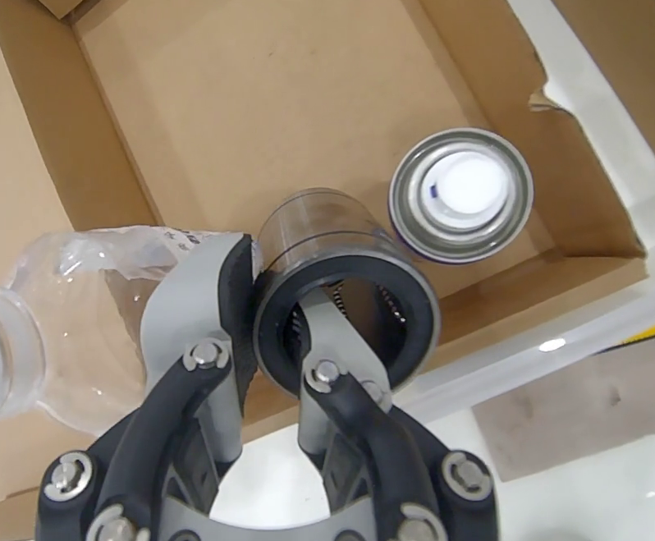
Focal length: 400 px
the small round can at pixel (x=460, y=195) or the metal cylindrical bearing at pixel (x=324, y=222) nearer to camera the small round can
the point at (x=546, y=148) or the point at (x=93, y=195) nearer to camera the point at (x=546, y=148)
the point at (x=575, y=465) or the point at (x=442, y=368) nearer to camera the point at (x=442, y=368)
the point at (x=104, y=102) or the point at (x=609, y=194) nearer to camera the point at (x=609, y=194)
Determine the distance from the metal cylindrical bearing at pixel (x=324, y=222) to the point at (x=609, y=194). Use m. 0.108 m
